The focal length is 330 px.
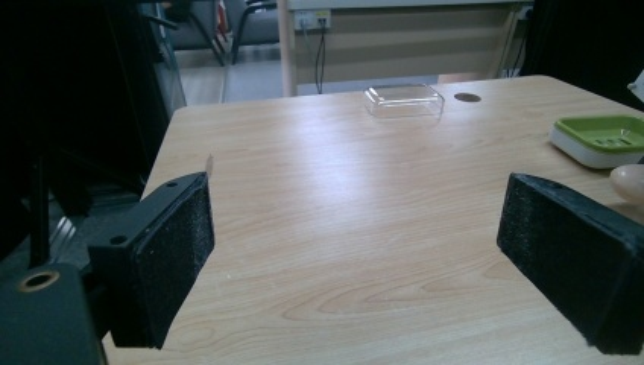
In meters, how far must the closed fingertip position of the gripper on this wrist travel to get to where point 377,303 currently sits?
0.19

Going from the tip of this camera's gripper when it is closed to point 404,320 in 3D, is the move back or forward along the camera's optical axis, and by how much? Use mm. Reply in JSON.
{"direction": "forward", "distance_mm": 145}

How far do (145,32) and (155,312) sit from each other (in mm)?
1573

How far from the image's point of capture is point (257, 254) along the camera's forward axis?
31.7cm

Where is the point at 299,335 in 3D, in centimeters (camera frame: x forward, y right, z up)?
(24.9, -1.7, -11.5)

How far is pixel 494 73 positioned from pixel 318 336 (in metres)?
2.04

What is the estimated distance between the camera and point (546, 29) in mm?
1624

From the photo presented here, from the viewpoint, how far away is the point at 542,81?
0.68 metres

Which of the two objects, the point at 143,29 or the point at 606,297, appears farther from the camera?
the point at 143,29

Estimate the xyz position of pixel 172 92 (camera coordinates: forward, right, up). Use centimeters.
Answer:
(169.6, -77.4, 46.9)

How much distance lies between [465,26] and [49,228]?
2.10m

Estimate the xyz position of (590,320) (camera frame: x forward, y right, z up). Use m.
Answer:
(0.070, 0.058, -0.029)

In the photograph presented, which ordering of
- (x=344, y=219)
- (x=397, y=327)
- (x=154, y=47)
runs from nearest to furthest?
(x=397, y=327) < (x=344, y=219) < (x=154, y=47)

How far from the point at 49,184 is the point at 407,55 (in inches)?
68.87

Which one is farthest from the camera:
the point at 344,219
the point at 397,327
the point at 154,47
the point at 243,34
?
the point at 243,34

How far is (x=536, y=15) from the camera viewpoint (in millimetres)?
1661

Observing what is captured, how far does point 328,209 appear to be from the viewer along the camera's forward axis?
1.217 feet

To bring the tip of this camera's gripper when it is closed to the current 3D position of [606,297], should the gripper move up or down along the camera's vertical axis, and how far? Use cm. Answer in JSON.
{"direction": "down", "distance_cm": 2.1}

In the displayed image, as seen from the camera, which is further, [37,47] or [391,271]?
[37,47]

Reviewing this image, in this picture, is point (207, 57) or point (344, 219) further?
point (207, 57)

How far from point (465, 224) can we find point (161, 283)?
0.33 m

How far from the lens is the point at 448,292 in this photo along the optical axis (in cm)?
27.6

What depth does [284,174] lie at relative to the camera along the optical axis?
1.416 feet

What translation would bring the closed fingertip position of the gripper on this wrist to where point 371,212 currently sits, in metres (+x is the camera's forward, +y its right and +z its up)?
(0.252, 0.044, -0.030)

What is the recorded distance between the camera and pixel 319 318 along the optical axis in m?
0.26

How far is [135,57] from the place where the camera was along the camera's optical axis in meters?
1.27

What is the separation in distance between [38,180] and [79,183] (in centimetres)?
18.0
